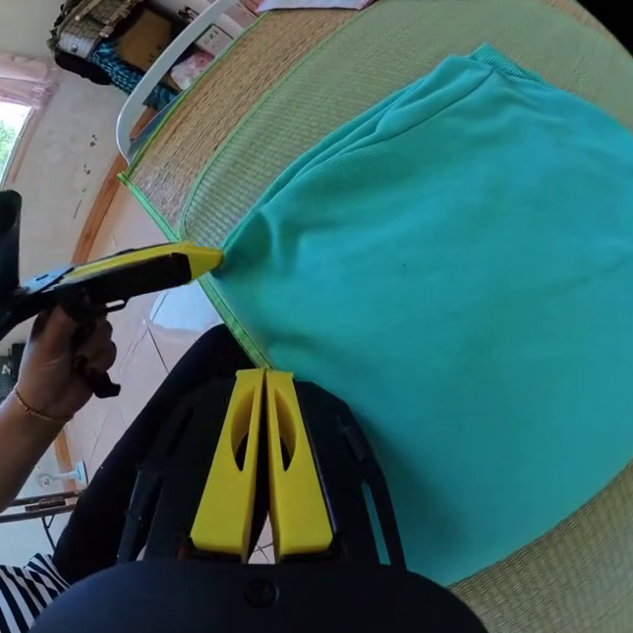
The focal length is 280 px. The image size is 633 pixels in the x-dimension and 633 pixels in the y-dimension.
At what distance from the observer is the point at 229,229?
338 millimetres

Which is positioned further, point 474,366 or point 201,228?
point 201,228

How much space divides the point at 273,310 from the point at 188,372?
147 millimetres

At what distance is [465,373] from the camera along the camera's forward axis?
171mm

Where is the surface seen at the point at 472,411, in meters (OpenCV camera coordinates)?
(0.105, 0.056, 0.162)

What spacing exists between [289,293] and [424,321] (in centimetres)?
11.4

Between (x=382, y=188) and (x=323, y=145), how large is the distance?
8.5 cm

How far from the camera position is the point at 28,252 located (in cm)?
192.7

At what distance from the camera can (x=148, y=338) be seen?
158.4 cm

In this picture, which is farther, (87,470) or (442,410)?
(87,470)

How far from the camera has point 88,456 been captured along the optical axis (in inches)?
75.21

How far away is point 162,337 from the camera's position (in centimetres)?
150.5

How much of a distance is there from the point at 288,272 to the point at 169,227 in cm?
28.6

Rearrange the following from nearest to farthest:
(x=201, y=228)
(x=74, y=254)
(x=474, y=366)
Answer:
(x=474, y=366) < (x=201, y=228) < (x=74, y=254)

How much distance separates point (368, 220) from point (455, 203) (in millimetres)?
69

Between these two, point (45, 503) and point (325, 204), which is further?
point (45, 503)

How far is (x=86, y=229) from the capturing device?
227.3cm

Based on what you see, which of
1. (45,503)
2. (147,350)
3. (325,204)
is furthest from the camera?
(147,350)

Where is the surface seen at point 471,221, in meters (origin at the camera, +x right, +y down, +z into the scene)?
(0.112, -0.072, 0.185)

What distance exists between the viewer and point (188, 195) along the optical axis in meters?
0.41

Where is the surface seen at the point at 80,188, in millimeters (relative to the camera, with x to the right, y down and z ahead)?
(-2272, -1498, 2057)

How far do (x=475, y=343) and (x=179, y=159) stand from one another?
559mm

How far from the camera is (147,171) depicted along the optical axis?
51.3 cm
